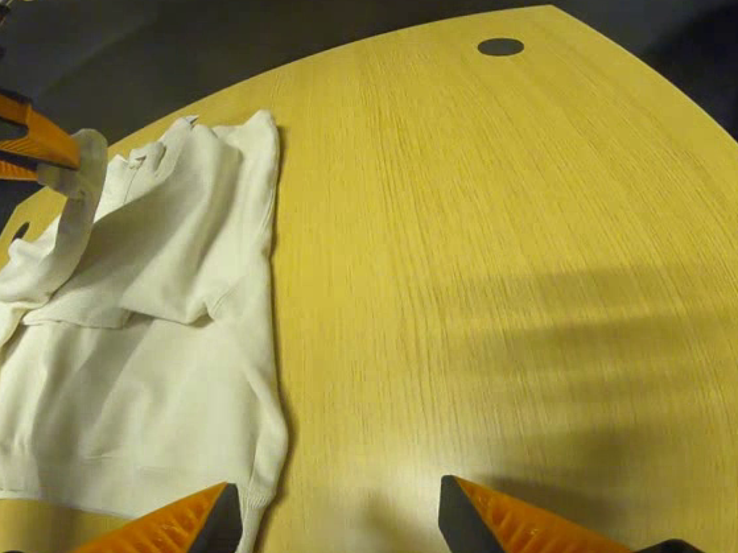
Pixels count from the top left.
### How far from the camera would you say the spot at (433, 168) is, in centimetres? Return JSON.
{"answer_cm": 32.4}

### So how far away from us is the spot at (309, 210) in this picture, in centimetres? Return JSON.
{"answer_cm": 34.1}

### In this photo, does the spot at (625, 157) lie less than 58 cm from the point the shot was taken from? Return JSON.
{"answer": true}

### How far back is the spot at (288, 41) relative to the spot at (512, 60), as seen by the camera, in centimetres? Return JSON.
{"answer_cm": 13.7}

### Any idea how far the spot at (512, 60) is from the spot at (291, 426), in centimetres? Return JSON.
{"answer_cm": 45.7}

### The spot at (291, 426) — depth, in centimetres? Return JSON.
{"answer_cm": 23.5}

### Length of the straight line joining the spot at (625, 157) and the spot at (309, 210), in centimetres? Return JSON.
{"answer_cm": 25.9}

